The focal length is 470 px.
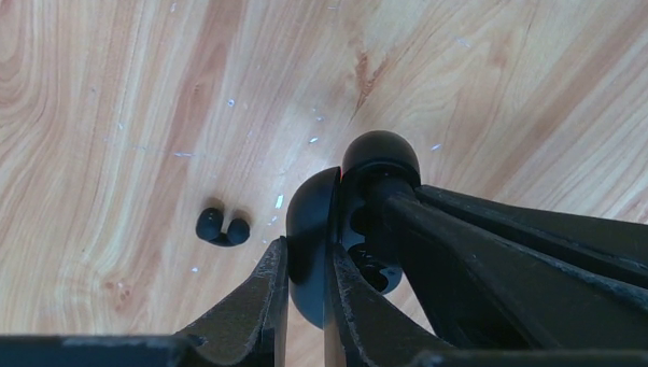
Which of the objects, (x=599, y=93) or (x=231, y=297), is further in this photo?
(x=599, y=93)

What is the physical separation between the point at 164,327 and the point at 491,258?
24.5 cm

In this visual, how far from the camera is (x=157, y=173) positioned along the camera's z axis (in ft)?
0.752

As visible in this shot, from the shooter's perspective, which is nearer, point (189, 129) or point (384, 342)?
point (384, 342)

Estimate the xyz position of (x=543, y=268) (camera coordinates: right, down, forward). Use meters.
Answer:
(0.043, 0.017, 0.092)

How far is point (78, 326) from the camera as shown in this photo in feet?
0.967

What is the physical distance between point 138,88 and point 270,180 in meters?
0.073

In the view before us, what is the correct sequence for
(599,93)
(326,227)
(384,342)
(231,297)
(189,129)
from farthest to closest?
(189,129), (599,93), (326,227), (231,297), (384,342)

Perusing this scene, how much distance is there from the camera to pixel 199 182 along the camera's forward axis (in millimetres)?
229

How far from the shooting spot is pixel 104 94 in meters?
0.211

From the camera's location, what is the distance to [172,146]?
22.1 centimetres

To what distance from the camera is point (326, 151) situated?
0.704ft

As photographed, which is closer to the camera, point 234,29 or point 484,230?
point 484,230

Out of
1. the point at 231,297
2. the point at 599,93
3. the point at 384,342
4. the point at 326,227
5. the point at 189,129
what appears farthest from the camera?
the point at 189,129

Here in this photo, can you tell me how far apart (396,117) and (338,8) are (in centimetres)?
5.2

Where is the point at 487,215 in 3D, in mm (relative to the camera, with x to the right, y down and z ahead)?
(40, 8, 115)

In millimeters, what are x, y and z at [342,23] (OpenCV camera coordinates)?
(7, -63, 186)

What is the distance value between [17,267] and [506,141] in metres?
0.281

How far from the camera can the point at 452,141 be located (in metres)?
0.206

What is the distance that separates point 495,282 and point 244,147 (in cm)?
15.0

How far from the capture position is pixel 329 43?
0.624 ft

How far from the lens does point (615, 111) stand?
0.632ft

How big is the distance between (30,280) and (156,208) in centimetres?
11.0
